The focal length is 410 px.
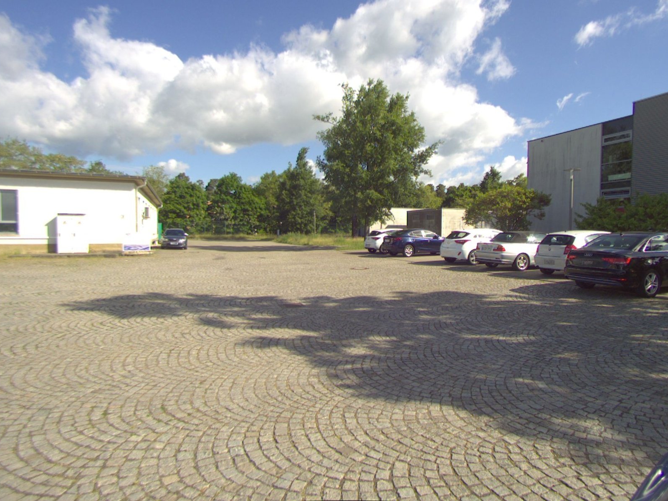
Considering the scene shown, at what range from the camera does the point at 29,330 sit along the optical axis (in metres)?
6.58

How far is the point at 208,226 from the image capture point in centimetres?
7409

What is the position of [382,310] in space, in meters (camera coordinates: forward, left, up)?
(8.55, -1.00, -1.20)

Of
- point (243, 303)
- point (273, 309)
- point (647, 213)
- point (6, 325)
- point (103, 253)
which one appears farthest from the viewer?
point (103, 253)

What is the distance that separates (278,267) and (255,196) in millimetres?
61139

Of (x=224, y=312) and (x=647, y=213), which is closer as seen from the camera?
(x=224, y=312)

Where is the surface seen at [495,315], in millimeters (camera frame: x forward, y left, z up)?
(7676, -3042, -1179)

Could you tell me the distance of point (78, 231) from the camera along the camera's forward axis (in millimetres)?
22492

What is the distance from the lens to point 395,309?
28.1ft

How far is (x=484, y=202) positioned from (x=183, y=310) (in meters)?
23.3

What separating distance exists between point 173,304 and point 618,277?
983cm

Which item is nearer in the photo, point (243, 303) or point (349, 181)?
point (243, 303)

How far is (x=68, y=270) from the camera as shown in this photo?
50.8ft

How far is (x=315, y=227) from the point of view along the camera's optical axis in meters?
64.4

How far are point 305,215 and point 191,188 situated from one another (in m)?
24.4

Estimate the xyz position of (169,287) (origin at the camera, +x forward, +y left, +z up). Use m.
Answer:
(11.89, 4.64, -0.99)

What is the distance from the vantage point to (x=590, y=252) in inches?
376

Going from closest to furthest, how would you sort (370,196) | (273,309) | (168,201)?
1. (273,309)
2. (370,196)
3. (168,201)

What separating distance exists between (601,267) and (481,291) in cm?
274

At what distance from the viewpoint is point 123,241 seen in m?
22.4

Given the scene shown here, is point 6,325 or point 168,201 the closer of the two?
point 6,325

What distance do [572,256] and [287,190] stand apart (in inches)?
2225

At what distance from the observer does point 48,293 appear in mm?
10248
